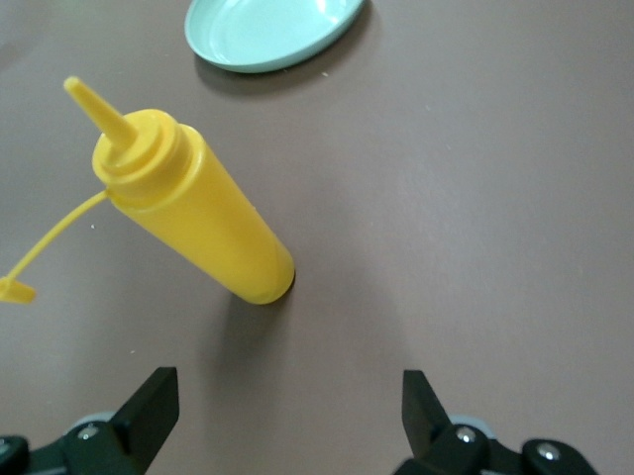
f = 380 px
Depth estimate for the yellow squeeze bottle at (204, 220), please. The scene depth at the yellow squeeze bottle at (204, 220) is 0.170 m.
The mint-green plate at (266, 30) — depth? The distance between the lens and the mint-green plate at (266, 30) is 0.399 m.
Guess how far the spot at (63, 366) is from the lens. In camera coordinates, the spot at (63, 366) has a depth of 0.288 m.
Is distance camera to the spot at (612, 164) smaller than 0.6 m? yes
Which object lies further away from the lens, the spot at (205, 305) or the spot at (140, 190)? Comparing the spot at (140, 190) and the spot at (205, 305), the more distant object is the spot at (205, 305).
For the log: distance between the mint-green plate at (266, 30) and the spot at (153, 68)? The 3D distance between the mint-green plate at (266, 30) and the spot at (153, 68) comes to 0.140 m.
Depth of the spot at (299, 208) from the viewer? Looking through the camera, the spot at (299, 208) is about 0.297 m away.
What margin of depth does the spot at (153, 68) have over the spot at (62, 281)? The distance from the camera to the spot at (153, 68) exceeds that to the spot at (62, 281) by 0.104 m.
